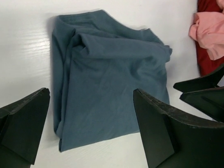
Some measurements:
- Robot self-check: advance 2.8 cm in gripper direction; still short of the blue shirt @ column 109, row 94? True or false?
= true
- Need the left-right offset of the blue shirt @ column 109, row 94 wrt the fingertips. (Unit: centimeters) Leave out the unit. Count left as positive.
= -2.4
